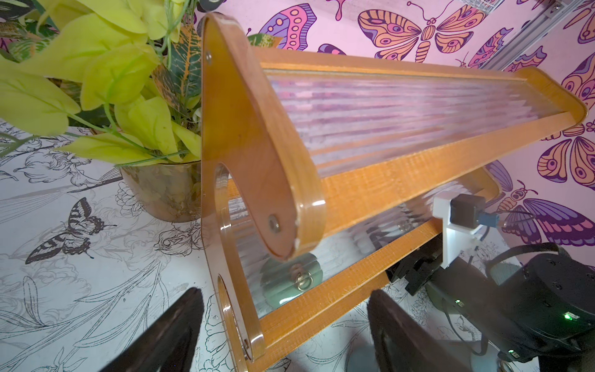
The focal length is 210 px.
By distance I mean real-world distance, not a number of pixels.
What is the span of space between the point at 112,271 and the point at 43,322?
72 mm

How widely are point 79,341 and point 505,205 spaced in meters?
0.962

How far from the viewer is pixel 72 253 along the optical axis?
274mm

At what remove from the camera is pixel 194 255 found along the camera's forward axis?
318 mm

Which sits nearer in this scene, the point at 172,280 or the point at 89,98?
the point at 89,98

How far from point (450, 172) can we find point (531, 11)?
2.484 feet

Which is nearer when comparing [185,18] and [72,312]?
[185,18]

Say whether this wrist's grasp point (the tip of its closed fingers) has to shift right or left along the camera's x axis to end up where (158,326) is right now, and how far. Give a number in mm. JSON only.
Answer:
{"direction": "left", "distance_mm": 42}

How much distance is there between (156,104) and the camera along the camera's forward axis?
0.542ft

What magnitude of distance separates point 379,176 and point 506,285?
0.289 meters

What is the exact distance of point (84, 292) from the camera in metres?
0.259

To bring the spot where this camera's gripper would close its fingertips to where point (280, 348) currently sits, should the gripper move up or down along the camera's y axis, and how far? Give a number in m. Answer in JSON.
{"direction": "down", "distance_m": 0.156}

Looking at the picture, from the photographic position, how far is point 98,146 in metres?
0.174

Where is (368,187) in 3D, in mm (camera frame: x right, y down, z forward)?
(34, 2, 89)

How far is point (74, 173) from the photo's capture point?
0.322 meters

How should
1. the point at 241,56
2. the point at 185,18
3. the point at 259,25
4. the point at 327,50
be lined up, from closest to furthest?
1. the point at 241,56
2. the point at 185,18
3. the point at 259,25
4. the point at 327,50

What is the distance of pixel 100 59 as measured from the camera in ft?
0.391

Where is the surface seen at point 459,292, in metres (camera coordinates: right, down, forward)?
(0.224, 0.134, 0.272)

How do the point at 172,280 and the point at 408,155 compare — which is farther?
the point at 172,280

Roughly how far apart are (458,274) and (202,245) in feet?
1.196

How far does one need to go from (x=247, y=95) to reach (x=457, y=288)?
13.73 inches

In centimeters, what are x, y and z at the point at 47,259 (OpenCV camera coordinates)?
(-30.4, 9.2, 26.3)

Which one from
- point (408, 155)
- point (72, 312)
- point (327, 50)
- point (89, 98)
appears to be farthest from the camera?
point (327, 50)

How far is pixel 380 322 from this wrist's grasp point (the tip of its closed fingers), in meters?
0.040

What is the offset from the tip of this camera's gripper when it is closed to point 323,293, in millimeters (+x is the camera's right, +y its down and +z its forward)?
(34, 49, 104)

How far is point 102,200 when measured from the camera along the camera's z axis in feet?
1.037

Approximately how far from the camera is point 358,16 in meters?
0.458
